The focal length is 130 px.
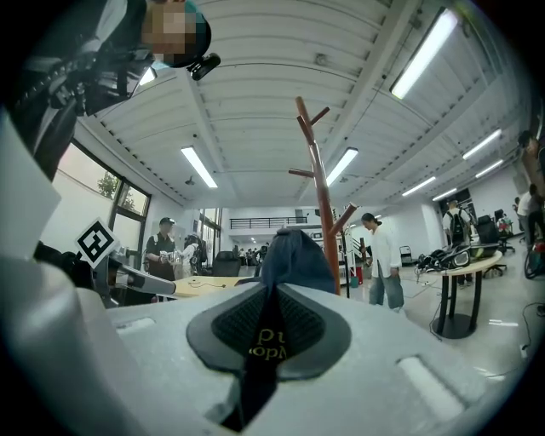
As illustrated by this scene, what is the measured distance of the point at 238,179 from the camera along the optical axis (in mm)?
2999

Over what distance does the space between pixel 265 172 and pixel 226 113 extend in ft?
5.037

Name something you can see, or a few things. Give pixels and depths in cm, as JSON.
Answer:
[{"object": "brown pole", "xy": [322, 197], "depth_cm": 31.2}]

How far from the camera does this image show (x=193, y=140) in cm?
173.4

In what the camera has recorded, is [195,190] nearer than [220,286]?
No

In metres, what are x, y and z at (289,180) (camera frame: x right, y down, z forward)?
(0.375, -1.011, 3.172)

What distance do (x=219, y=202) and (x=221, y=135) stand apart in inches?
98.59

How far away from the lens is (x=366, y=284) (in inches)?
112.05

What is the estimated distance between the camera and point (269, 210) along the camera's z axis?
5366mm

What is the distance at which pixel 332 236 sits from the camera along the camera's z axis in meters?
0.281

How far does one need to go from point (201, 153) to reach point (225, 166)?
20.99 inches

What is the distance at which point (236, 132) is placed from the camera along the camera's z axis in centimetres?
171.8

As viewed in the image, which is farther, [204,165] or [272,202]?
[272,202]

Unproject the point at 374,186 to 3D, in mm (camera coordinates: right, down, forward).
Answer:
(3070, -1043, 3317)

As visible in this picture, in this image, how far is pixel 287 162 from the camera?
2.495 meters

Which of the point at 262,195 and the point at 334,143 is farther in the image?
the point at 262,195

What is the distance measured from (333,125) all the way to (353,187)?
2.551m

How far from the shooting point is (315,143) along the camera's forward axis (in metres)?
0.352
